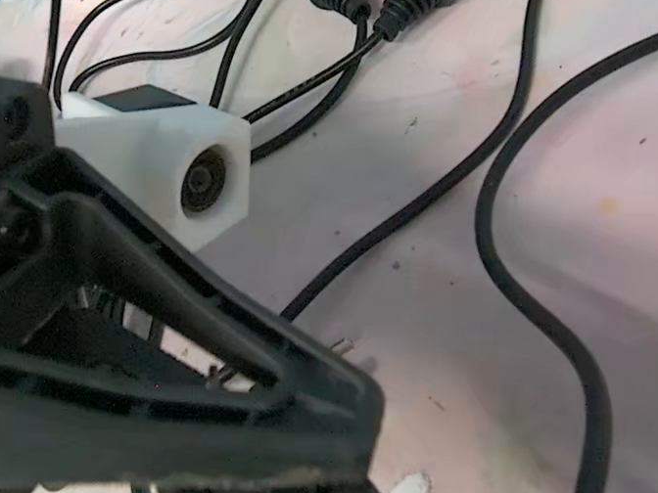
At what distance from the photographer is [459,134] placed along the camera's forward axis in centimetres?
26.6

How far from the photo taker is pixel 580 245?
0.733ft

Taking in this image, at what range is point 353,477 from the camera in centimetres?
9.4

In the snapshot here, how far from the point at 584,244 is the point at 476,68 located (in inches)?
3.54

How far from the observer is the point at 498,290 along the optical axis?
227 millimetres

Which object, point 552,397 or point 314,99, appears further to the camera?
point 314,99

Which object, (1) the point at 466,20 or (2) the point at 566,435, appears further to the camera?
(1) the point at 466,20

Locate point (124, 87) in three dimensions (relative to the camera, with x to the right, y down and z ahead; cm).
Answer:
(-12.8, -9.3, 39.2)

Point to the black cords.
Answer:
(601, 446)

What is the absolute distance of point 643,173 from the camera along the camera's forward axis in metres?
0.226

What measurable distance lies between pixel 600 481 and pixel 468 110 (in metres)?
0.135

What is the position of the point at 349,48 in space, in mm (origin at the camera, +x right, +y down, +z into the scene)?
(8, -91, 319)

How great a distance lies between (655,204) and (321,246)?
11.5 cm

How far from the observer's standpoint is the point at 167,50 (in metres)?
0.393

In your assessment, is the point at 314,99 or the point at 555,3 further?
the point at 314,99

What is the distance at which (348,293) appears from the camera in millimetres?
251

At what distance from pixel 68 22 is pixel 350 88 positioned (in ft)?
0.944

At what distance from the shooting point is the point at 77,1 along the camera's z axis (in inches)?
19.27
